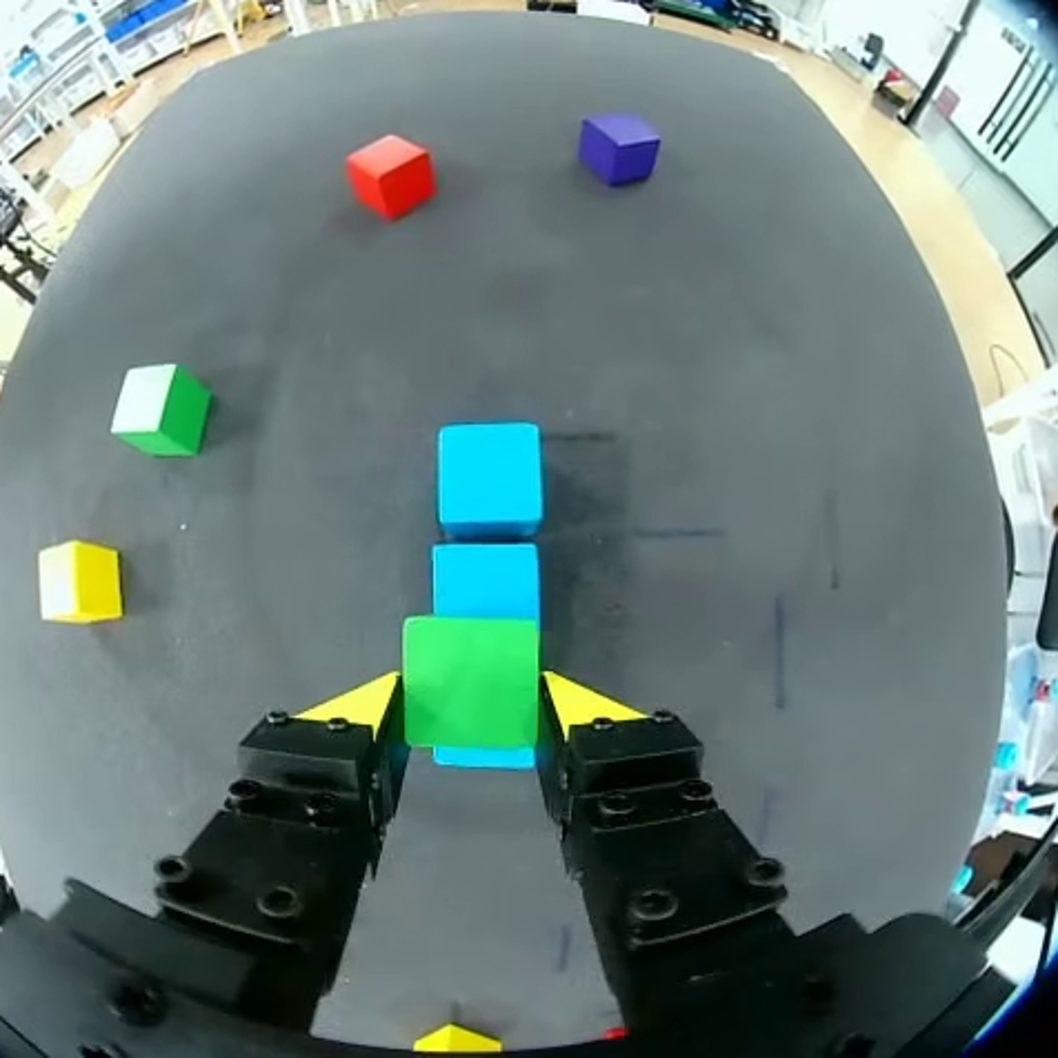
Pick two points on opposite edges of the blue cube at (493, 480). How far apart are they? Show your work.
Physical size: about 3.0 cm
Opposite edges: (438, 480), (541, 480)
Size in pixels = 541 - 438 = 103 px
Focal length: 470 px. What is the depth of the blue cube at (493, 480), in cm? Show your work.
Distance from the camera = focal length * physical size / size in pixels = 470 * 3.0 / 103 = 13.7 cm
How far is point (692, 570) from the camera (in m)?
0.157
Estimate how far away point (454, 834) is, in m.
0.139
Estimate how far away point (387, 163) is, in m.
0.169
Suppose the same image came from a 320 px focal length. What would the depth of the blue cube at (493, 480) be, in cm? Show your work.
Distance from the camera = focal length * physical size / size in pixels = 320 * 3.0 / 103 = 9.3 cm
